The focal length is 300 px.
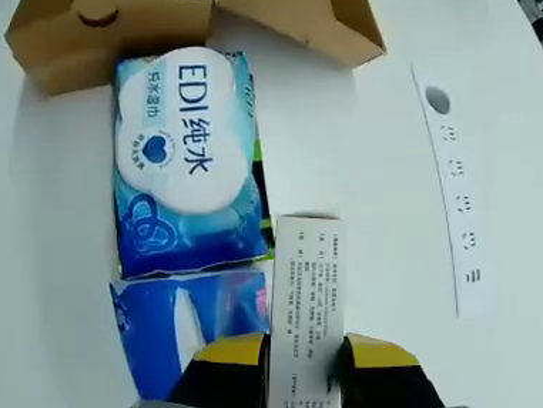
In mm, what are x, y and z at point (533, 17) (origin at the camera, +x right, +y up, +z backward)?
(2609, 1916, -1715)

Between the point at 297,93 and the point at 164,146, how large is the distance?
148 mm

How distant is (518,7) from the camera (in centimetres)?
51.3

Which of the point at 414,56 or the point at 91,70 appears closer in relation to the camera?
the point at 91,70

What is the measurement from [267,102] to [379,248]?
163 millimetres

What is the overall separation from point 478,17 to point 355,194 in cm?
49.4

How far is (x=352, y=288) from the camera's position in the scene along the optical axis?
0.785 ft

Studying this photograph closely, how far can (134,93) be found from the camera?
158 millimetres

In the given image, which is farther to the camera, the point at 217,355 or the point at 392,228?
the point at 392,228

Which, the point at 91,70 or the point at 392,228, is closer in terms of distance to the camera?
the point at 91,70

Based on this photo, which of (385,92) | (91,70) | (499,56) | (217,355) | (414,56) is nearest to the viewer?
(217,355)

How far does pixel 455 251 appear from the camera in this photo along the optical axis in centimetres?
27.4

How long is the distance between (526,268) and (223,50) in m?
0.47

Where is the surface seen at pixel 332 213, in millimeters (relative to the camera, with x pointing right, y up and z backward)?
(51, -8, -247)

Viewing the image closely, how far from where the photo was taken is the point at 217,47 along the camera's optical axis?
0.25 meters

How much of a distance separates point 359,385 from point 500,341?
0.36 m

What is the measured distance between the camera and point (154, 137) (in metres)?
0.15

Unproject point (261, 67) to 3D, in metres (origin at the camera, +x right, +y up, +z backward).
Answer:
(-0.011, 0.124, -0.254)

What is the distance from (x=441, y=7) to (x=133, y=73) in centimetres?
47.7

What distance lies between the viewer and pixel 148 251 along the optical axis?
15.8 centimetres

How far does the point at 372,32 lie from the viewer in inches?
9.33

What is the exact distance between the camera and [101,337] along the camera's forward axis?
0.18m

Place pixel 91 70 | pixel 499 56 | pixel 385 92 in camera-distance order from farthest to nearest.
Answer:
pixel 499 56 > pixel 385 92 > pixel 91 70
